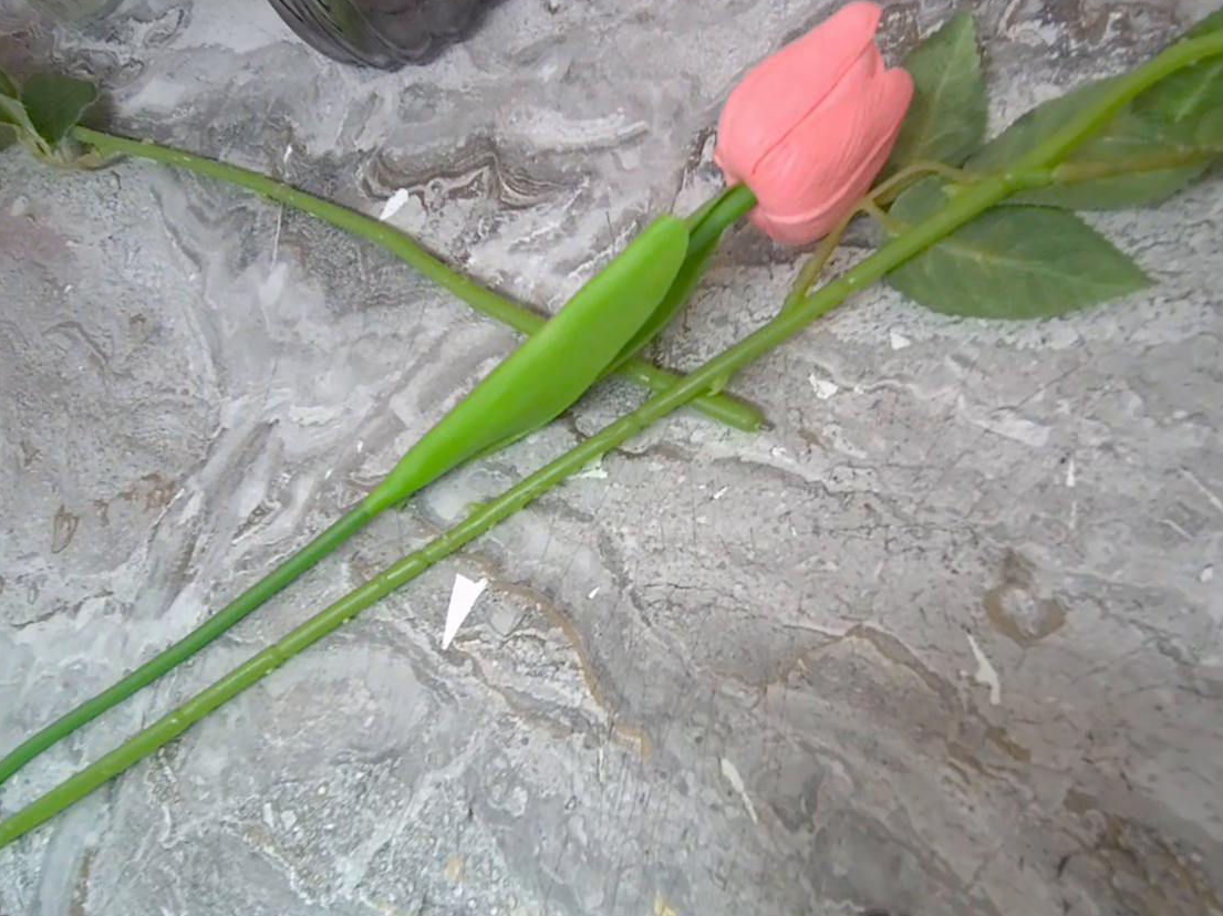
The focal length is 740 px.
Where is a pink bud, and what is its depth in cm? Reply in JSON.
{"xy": [815, 112], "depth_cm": 15.9}
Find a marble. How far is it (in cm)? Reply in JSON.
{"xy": [1205, 637], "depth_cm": 14.0}
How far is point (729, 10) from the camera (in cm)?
22.1
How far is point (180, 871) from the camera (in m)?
0.206
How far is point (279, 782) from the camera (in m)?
0.202
